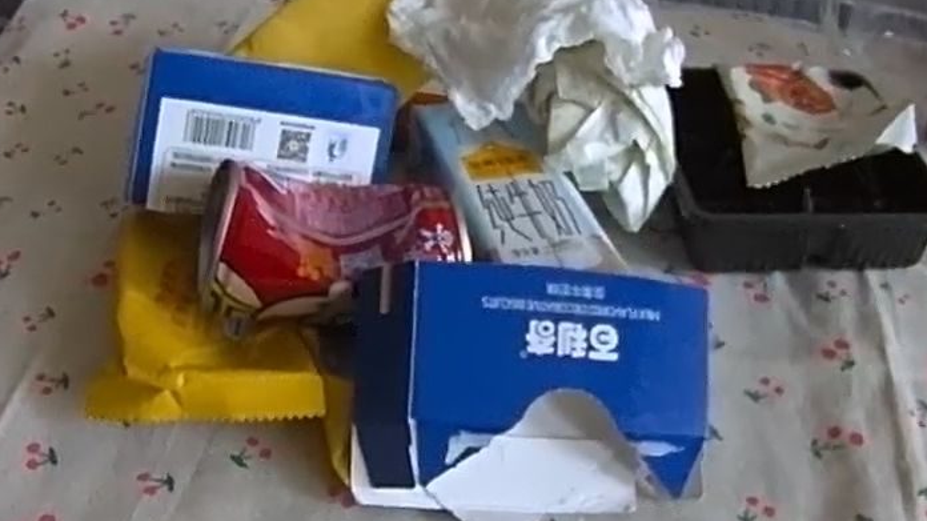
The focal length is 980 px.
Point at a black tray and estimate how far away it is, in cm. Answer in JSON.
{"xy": [871, 213], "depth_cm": 36.2}
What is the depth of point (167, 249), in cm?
32.6
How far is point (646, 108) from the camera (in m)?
0.337
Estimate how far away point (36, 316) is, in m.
0.321
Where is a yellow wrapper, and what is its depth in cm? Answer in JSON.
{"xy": [176, 369], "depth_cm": 27.4}
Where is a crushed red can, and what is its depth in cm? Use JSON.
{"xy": [287, 249], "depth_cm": 29.3}
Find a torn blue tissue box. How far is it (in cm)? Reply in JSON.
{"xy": [517, 393], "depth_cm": 27.1}
